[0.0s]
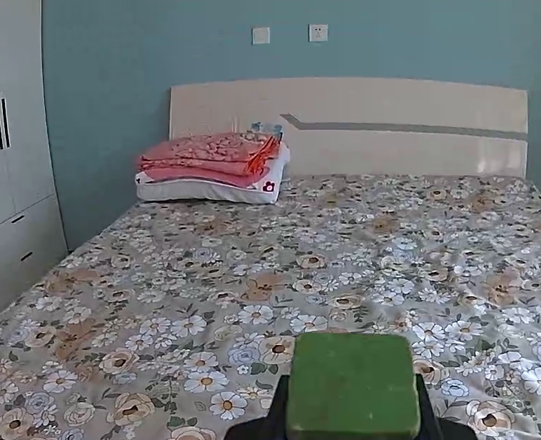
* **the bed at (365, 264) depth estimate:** 1.17m.
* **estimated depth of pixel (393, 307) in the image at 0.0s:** 0.94m.
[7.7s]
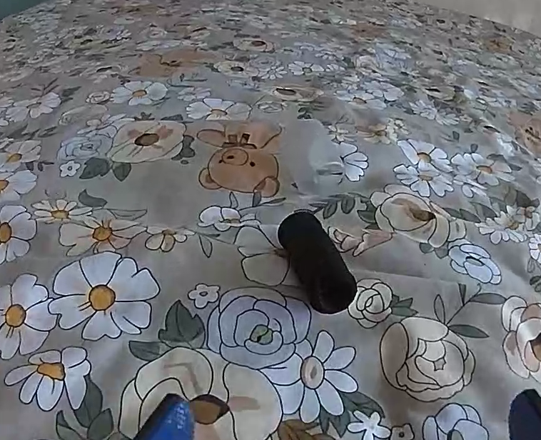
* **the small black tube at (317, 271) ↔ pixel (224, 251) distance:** 0.08m.
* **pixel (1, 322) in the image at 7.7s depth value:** 0.25m.
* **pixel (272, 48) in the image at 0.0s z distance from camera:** 2.05m.
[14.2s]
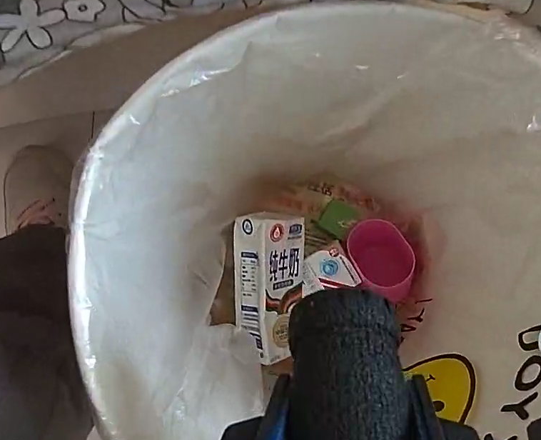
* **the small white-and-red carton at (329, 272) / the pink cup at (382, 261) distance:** 0.05m.
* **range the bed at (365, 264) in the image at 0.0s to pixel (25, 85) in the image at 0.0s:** 2.19m.
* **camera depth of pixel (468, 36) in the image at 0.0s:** 1.82m.
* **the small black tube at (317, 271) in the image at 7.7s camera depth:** 0.27m.
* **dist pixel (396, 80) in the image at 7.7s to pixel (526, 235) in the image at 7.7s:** 0.43m.
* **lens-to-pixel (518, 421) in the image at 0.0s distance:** 0.56m.
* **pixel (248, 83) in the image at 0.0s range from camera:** 2.10m.
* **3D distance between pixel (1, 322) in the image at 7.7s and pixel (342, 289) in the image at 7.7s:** 0.23m.
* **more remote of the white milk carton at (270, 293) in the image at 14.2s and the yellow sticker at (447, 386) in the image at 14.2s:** The white milk carton.
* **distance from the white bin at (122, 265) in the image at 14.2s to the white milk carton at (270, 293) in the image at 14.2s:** 0.19m.
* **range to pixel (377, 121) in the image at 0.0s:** 1.99m.
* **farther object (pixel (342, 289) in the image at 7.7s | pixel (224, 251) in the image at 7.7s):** Pixel (224, 251) in the image at 7.7s.
